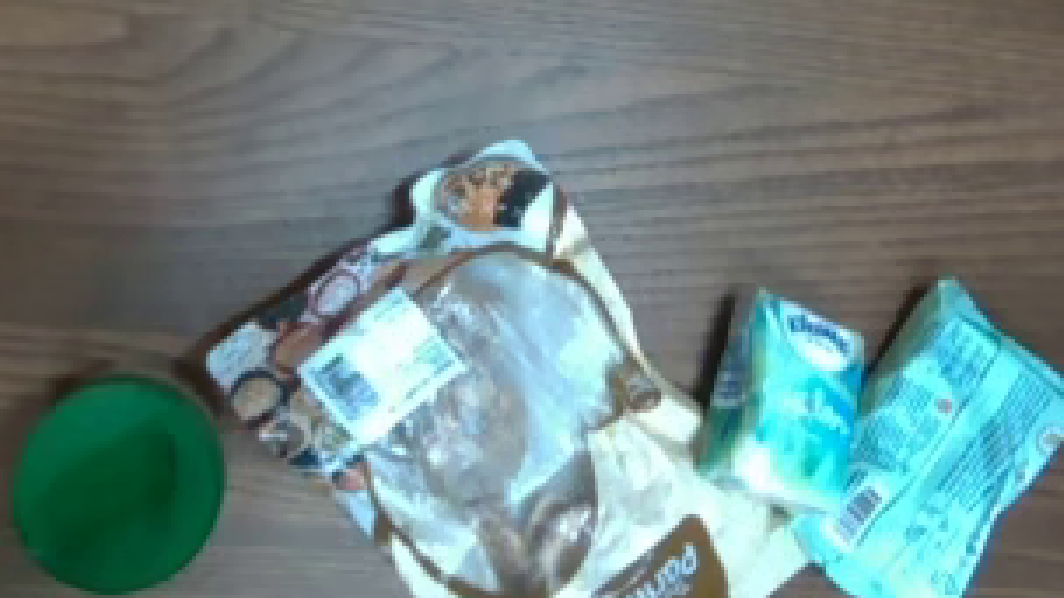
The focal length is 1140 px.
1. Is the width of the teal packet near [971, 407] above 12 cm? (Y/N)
N
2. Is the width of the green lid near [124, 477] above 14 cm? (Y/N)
N
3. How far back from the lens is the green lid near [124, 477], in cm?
35.7 cm
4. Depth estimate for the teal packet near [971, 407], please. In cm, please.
45.5 cm
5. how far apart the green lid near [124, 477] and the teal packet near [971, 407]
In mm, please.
332 mm
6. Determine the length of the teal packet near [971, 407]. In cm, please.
12.1 cm
